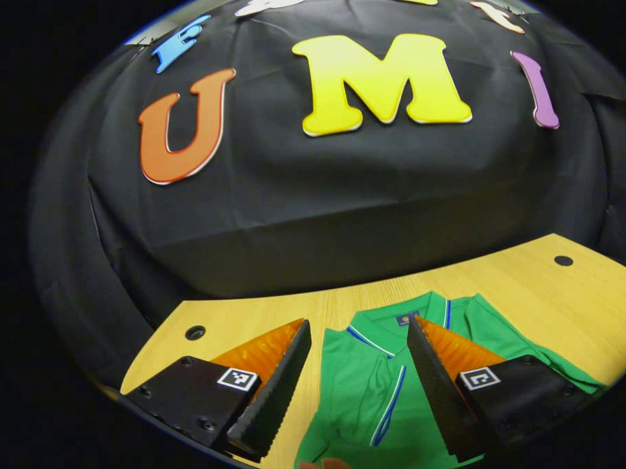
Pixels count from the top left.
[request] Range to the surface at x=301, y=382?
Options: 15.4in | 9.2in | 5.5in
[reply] 9.2in
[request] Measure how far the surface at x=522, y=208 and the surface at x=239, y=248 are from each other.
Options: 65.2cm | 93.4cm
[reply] 65.2cm
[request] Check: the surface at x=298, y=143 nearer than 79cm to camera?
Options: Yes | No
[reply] Yes
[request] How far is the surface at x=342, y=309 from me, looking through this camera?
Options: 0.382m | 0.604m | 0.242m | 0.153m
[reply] 0.382m
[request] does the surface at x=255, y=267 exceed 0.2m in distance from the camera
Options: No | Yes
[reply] Yes
